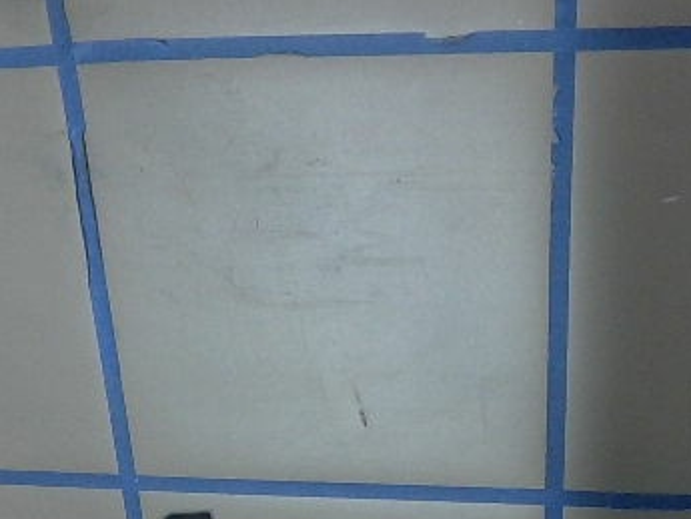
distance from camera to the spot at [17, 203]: 50.1 cm
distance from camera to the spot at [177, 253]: 49.2 cm
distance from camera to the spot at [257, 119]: 46.2 cm
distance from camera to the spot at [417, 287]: 47.2 cm
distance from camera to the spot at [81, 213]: 49.6 cm
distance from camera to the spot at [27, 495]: 56.0 cm
